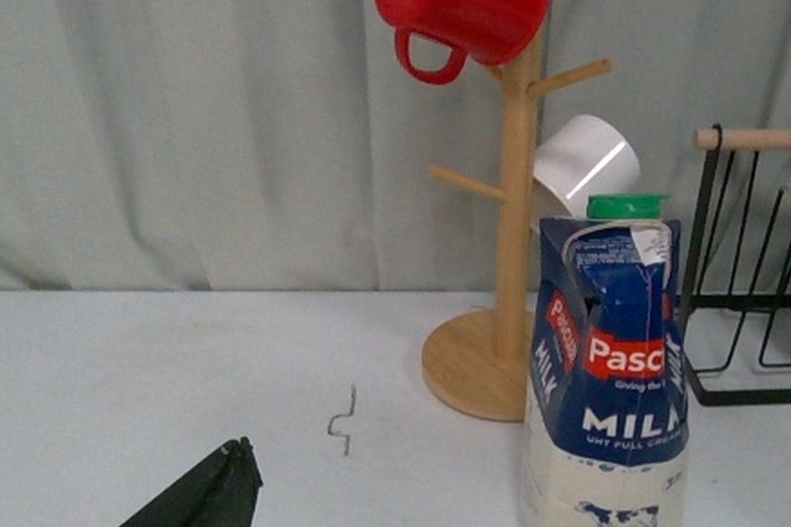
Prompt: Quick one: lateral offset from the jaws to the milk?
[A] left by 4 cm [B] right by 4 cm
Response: B

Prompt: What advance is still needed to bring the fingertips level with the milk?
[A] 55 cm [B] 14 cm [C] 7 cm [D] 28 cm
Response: B

